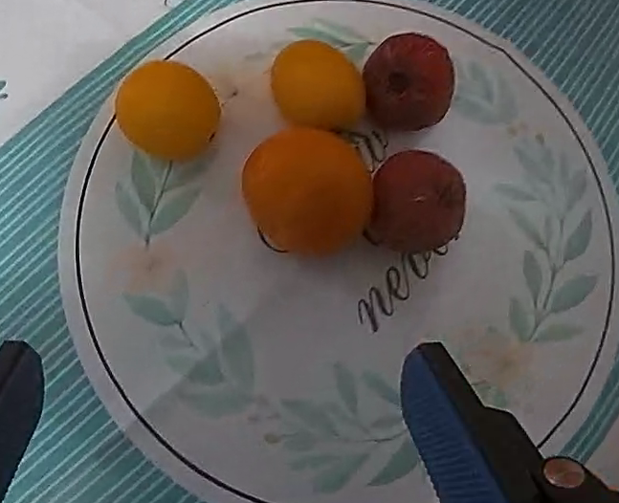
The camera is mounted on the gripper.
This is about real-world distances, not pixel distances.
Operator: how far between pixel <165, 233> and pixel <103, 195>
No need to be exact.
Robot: ~3 centimetres
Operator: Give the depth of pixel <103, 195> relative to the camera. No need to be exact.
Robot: Looks like 19 centimetres.
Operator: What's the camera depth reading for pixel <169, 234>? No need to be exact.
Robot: 19 centimetres from the camera.
